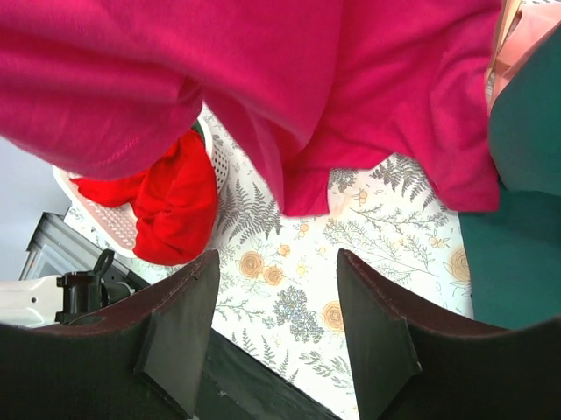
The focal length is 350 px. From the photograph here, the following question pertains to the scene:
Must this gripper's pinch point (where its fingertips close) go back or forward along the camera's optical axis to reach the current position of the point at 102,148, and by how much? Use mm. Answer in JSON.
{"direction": "forward", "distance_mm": 47}

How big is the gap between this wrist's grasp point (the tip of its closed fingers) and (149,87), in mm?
117

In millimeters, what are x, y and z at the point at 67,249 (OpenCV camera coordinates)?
(-447, 75, 713)

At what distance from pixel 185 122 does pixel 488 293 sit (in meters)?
0.345

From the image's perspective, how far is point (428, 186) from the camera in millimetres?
433

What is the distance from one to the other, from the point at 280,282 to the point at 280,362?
0.356 ft

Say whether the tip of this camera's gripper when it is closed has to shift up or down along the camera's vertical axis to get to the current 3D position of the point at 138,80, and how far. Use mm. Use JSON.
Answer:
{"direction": "up", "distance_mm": 89}

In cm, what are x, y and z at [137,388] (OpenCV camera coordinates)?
(-2.8, 3.4, 6.7)

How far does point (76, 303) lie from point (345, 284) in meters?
0.483

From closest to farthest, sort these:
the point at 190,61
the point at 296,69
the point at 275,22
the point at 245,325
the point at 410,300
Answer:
the point at 410,300 → the point at 190,61 → the point at 275,22 → the point at 296,69 → the point at 245,325

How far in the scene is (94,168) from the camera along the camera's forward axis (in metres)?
0.201

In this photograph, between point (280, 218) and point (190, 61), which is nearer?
point (190, 61)

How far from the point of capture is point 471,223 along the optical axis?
0.395 metres

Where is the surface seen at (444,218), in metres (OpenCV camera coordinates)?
(0.200, 0.005, 0.417)

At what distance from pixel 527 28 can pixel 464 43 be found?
147 millimetres

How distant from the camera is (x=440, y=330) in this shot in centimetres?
6.6

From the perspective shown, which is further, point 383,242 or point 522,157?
point 383,242

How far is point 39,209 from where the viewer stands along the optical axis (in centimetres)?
74.8

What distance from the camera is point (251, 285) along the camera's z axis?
511 mm

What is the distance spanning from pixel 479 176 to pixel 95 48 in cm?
37.3

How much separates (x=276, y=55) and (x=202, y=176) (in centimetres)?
26.9

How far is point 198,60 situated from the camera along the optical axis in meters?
0.188

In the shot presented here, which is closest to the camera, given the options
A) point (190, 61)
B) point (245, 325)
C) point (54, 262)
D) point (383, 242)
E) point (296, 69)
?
point (190, 61)

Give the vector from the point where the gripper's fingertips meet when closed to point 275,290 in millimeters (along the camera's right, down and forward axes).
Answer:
(-6, 91, 343)

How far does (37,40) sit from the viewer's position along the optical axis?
15.1 cm

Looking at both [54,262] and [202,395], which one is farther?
[54,262]

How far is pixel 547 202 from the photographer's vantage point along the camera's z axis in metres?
0.337
